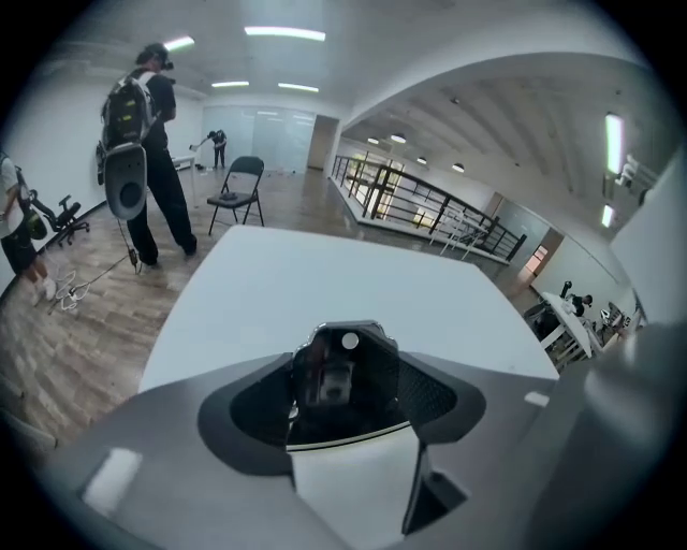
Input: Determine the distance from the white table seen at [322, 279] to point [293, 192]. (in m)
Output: ~3.737 m
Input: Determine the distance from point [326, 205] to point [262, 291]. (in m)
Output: ~3.206 m
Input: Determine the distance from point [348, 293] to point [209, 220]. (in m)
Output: ~2.398 m
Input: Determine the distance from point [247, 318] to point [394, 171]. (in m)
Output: ~2.791 m
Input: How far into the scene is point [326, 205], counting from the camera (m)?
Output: ~3.116 m
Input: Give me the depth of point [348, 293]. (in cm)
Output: ~28.2 cm
